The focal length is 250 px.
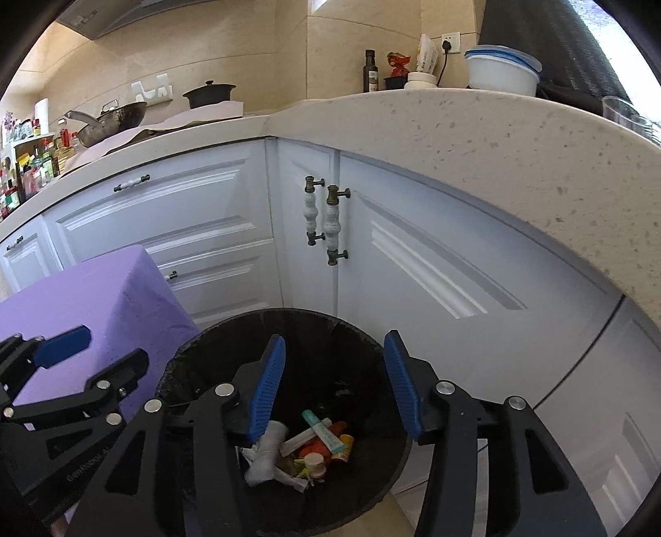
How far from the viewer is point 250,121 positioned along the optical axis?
21.14 inches

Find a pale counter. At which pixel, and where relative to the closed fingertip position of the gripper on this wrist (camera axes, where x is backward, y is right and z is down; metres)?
[455, 136], offset (0.017, 0.065, -0.114)

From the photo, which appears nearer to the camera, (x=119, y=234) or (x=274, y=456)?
(x=274, y=456)

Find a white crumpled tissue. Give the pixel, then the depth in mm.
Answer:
[265, 455], 268 mm

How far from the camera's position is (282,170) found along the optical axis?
620mm

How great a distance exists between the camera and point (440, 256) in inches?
7.71

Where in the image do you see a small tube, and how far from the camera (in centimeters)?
[322, 430], 31.4 centimeters

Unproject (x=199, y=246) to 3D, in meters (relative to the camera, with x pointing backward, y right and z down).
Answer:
(-0.685, -0.405, -0.093)

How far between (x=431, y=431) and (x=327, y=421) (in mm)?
321

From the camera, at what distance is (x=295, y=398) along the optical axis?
1.134 ft

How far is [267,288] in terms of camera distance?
0.87 meters

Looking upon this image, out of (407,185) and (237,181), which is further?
(237,181)

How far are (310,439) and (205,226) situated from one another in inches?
24.35

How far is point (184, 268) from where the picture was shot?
69.8 cm

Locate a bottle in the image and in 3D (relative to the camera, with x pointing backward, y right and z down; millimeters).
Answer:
(371,70), at (-580, 114, -634)

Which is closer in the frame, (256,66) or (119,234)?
(119,234)

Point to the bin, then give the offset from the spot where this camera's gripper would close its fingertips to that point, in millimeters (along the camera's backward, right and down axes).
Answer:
[215,331], offset (-159, -149, 30)

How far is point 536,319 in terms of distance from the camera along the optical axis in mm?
118

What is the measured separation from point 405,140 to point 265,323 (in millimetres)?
263

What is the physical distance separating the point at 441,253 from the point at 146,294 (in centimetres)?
37.5

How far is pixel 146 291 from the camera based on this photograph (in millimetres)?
299

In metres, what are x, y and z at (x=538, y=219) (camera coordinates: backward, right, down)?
(-0.083, 0.091, -0.026)
